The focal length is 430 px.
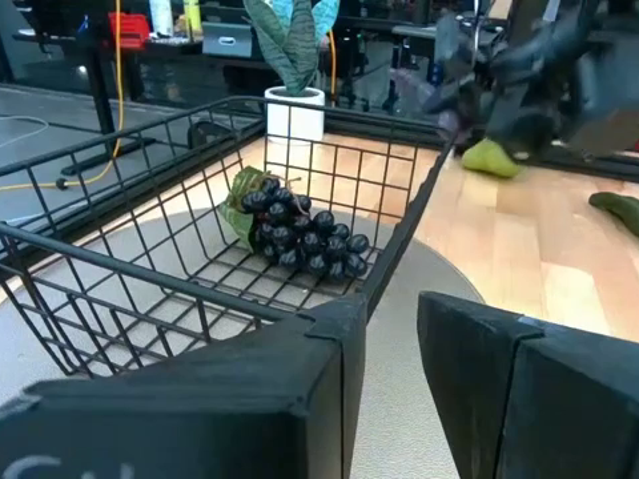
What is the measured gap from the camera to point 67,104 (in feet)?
12.72

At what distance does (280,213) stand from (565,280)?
0.973ft

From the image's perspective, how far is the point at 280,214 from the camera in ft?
1.25

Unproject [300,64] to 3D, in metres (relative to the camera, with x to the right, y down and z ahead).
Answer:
(-0.029, -0.272, 0.672)

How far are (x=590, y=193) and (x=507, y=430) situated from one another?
69.2 centimetres

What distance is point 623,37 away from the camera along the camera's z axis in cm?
29.7

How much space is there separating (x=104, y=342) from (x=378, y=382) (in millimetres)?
204

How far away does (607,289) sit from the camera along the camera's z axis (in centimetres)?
41.0

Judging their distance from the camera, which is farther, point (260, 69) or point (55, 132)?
point (55, 132)

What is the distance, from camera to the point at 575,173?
697 mm

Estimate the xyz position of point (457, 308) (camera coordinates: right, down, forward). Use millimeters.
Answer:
(27, 13, 82)

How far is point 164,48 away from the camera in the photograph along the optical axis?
8.052 feet

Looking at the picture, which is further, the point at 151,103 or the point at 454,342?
the point at 151,103

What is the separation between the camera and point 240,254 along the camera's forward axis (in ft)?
1.42

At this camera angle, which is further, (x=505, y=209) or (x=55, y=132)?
(x=55, y=132)

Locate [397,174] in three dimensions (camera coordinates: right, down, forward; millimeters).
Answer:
(116, -96, 632)

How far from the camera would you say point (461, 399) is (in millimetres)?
78

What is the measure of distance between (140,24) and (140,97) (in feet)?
1.86

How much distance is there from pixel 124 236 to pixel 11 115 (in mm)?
4027

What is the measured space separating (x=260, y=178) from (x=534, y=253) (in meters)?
0.31

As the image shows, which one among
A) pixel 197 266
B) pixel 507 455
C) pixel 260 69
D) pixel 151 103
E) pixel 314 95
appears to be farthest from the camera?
pixel 151 103

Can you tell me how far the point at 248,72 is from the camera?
2388 millimetres

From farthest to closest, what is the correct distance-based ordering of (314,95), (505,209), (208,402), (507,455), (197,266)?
(314,95) → (505,209) → (197,266) → (507,455) → (208,402)
